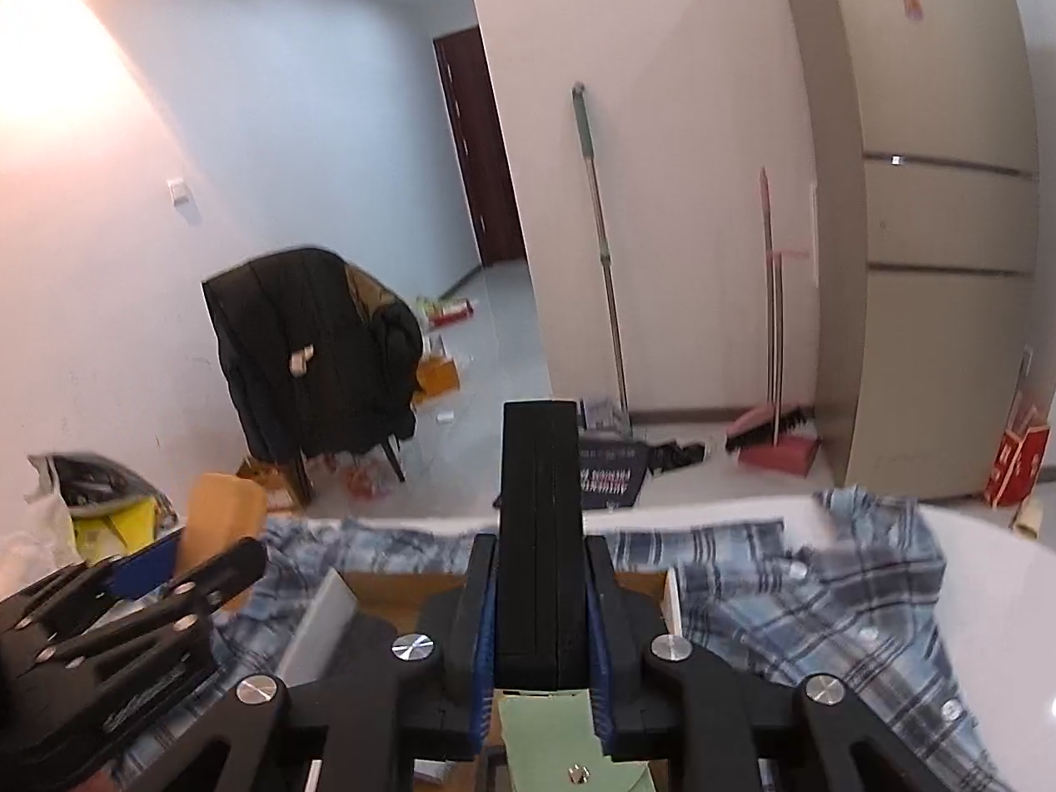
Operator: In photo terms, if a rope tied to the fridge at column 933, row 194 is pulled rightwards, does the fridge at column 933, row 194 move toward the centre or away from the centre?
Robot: Away from the centre
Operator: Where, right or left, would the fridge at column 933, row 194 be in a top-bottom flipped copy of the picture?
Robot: Right
